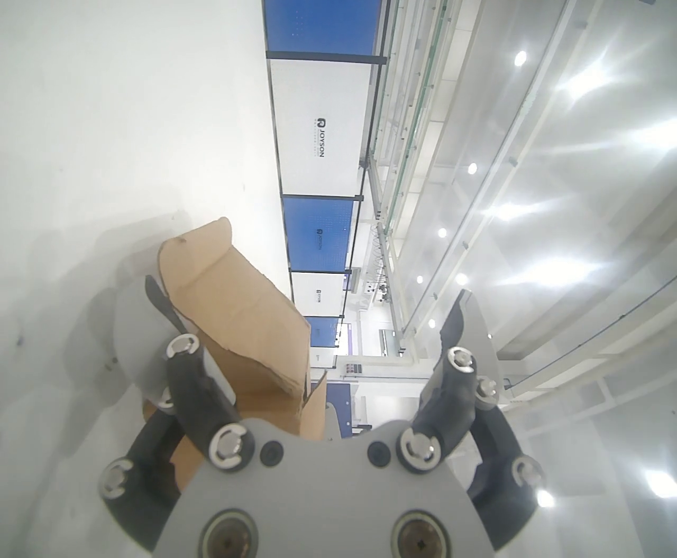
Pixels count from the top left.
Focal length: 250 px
Query: From where the camera stands, is the spot at (123, 231) or the spot at (437, 184) closer?
Result: the spot at (123, 231)
Query: From where the camera stands, is the spot at (255, 204) or the spot at (350, 112) closer?
Result: the spot at (255, 204)
Query: From where the camera stands, is the spot at (531, 103) or the spot at (257, 178) closer?
Result: the spot at (257, 178)
Query: Estimate the true distance between the spot at (255, 204) and the spot at (467, 333).
Result: 291 millimetres
